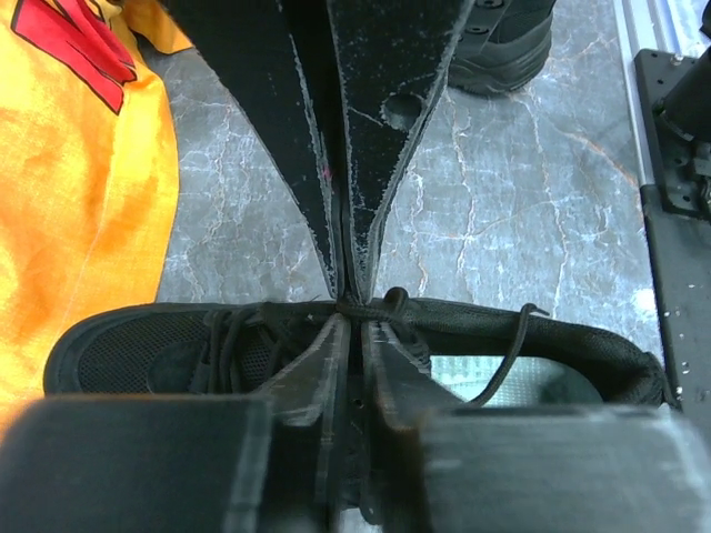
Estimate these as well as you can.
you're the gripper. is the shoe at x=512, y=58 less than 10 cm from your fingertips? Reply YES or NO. NO.
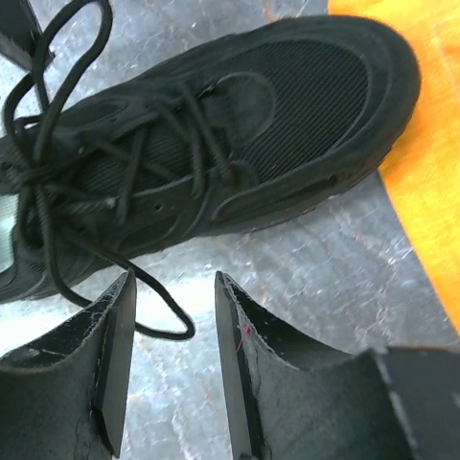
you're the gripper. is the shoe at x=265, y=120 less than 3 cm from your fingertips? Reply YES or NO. NO.
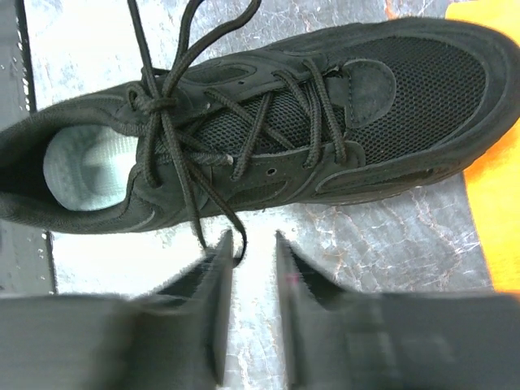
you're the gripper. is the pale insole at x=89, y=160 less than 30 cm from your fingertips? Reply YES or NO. YES.
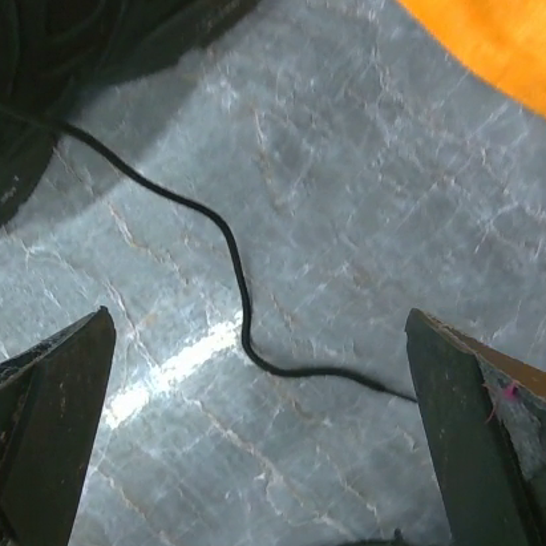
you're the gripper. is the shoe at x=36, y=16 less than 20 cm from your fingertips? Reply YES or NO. YES.
